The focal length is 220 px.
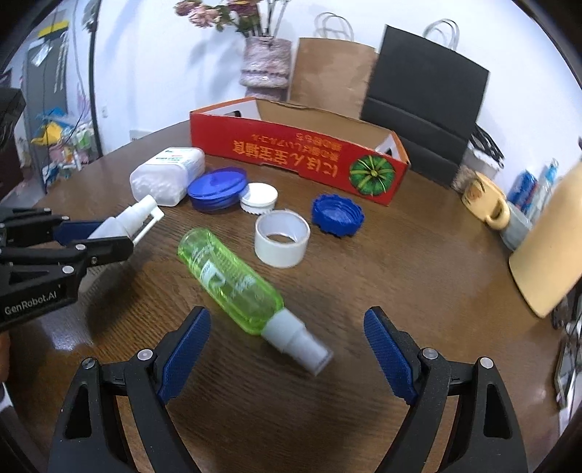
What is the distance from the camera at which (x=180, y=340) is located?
0.260 feet

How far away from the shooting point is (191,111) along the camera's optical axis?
0.28 metres

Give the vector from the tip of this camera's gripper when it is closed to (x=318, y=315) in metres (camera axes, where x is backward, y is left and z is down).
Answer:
(-0.025, -0.021, 0.013)

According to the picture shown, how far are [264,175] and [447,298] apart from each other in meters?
0.27

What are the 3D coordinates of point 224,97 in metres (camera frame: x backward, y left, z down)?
(-0.613, 0.213, -0.507)

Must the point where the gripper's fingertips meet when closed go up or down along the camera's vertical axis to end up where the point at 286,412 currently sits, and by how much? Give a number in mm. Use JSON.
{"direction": "down", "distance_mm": 59}

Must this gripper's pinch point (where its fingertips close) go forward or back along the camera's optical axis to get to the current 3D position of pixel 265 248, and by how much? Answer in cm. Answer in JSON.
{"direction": "forward", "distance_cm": 4.2}

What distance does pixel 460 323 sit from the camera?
159 mm

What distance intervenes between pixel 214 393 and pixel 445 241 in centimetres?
31.0

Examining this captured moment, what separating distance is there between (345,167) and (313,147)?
4.7 centimetres

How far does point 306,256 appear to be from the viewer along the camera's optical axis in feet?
0.64

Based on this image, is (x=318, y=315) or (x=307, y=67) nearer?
(x=318, y=315)

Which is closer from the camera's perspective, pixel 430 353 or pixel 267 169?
pixel 430 353

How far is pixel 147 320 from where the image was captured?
0.420 ft

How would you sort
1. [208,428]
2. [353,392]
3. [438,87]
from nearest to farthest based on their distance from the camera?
[208,428] < [353,392] < [438,87]

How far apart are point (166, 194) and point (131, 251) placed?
87 mm

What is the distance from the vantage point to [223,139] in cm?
29.1

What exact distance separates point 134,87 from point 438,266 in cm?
133.5

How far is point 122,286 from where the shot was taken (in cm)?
14.1

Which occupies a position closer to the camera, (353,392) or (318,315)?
(353,392)

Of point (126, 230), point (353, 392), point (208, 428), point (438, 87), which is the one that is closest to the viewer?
point (208, 428)

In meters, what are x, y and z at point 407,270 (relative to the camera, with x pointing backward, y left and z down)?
(-0.199, -0.120, 0.024)

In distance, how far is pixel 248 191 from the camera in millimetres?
224

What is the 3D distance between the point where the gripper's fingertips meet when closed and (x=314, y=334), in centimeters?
3.2

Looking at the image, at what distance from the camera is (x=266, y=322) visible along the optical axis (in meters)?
0.12

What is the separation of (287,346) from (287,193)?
18.7 centimetres

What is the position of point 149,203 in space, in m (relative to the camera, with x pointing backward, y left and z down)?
(-0.154, 0.112, -0.035)
